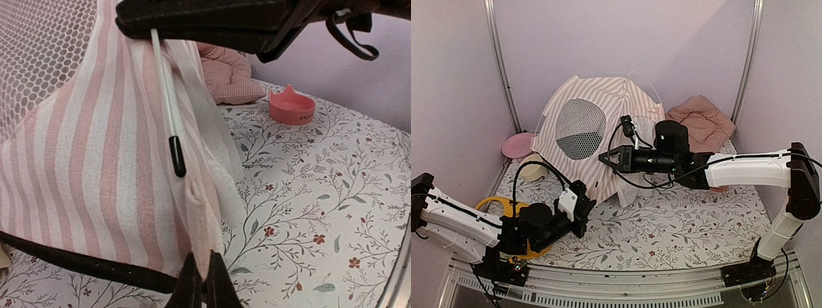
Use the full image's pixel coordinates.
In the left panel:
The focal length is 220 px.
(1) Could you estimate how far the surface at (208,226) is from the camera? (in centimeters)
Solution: The depth is 8.3 centimeters.
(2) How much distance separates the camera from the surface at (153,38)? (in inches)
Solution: Close to 3.5 inches.
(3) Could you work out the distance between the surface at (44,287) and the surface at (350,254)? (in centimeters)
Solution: Just about 43.1 centimeters.
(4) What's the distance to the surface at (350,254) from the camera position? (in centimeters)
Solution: About 22.6 centimeters from the camera.
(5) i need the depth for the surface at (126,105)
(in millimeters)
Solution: The surface at (126,105) sits about 101 millimeters away.
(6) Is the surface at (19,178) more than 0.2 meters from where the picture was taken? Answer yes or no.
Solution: No
